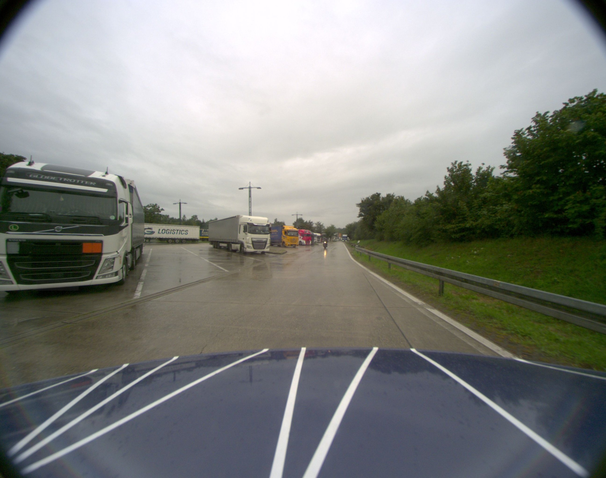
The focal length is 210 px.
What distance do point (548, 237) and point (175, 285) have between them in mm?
13475

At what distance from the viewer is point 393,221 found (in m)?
22.5

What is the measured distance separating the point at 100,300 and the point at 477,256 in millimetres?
13364

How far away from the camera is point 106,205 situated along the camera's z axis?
6.49m

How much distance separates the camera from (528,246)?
7556 millimetres

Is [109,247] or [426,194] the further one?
[426,194]

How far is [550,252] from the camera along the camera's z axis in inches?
258

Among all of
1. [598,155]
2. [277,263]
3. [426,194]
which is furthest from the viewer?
[277,263]

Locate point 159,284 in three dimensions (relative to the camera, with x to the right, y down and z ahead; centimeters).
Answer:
(-550, 164, 808)

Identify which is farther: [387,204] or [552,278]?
[387,204]

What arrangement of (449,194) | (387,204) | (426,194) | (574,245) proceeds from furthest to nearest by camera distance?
(387,204)
(426,194)
(449,194)
(574,245)

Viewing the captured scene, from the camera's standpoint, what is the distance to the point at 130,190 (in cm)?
876

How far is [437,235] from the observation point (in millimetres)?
12701

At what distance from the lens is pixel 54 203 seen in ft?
19.3

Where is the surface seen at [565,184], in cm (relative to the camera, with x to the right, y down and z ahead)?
(797, -174, 650)

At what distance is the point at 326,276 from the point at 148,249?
25.7 metres

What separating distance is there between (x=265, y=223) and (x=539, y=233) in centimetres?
1846

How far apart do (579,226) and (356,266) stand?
780 cm

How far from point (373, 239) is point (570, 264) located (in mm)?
34444

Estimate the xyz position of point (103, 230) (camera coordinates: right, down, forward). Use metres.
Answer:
(-5.82, -0.32, 6.18)

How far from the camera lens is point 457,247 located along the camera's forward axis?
11.1 meters

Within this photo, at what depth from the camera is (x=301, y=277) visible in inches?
349

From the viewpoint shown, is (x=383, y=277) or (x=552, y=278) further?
(x=383, y=277)
